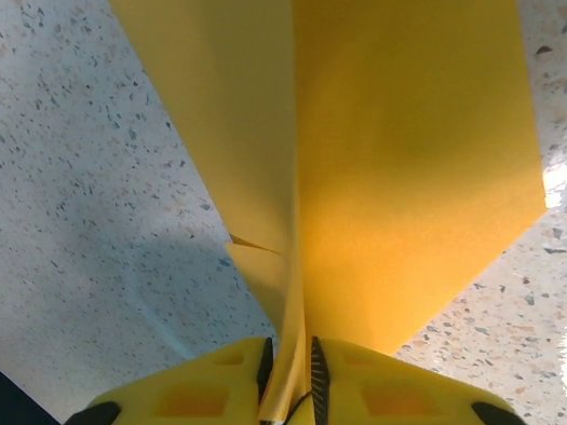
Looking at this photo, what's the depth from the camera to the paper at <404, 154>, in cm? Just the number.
9.9

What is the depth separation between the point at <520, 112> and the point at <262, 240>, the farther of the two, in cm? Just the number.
6.1

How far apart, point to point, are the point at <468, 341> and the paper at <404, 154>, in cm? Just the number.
6.9

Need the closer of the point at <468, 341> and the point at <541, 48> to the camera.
point at <541, 48>

